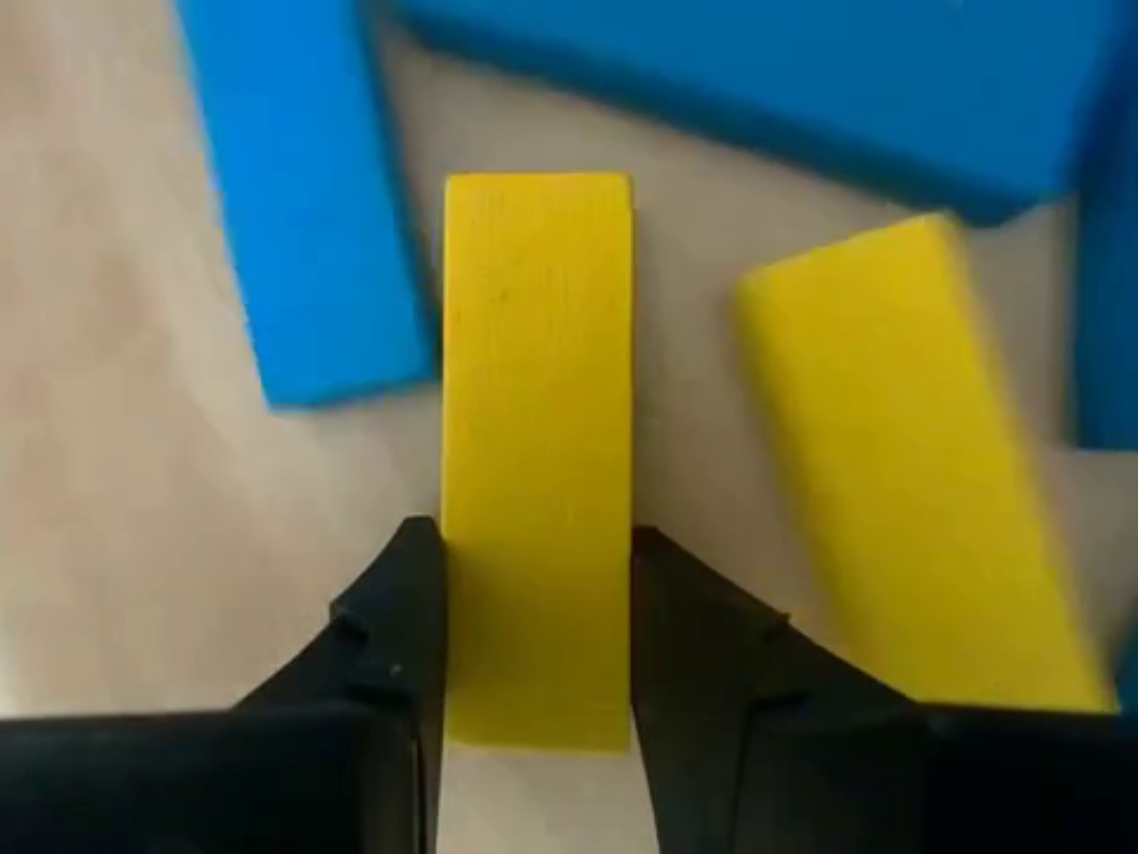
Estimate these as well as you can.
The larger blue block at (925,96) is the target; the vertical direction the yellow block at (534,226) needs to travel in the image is up.
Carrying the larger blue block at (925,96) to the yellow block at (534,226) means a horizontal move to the left in the frame.
